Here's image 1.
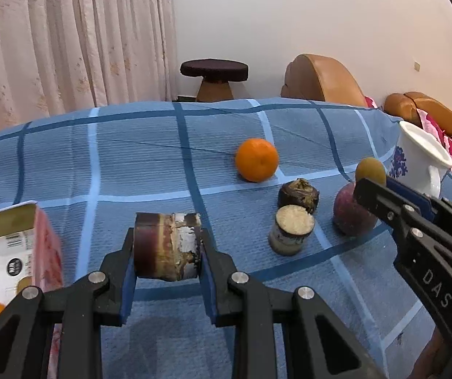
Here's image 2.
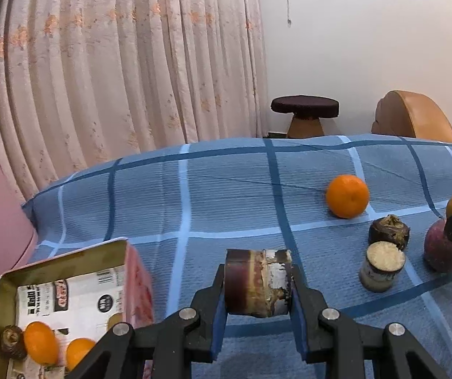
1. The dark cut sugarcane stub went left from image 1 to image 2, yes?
no
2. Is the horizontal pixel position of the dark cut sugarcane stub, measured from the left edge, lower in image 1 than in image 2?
yes
